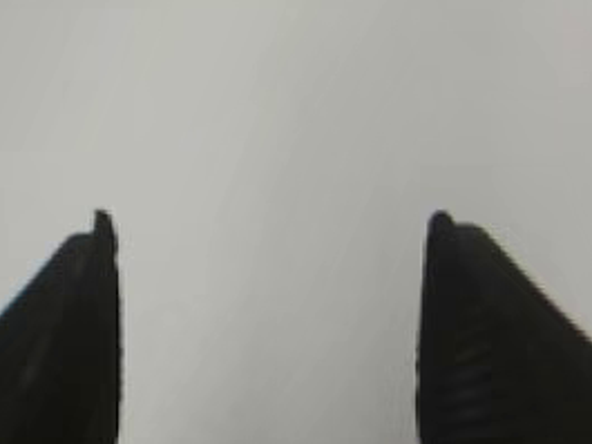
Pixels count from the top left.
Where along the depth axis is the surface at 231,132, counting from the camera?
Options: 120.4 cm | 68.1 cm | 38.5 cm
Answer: 38.5 cm
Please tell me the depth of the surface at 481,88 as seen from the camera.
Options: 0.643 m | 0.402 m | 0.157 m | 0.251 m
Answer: 0.402 m
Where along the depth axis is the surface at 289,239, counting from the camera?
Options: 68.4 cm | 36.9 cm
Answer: 36.9 cm
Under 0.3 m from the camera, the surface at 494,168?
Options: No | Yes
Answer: No
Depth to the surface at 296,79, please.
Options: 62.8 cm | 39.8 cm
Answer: 39.8 cm
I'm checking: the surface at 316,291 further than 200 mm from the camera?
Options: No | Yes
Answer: Yes
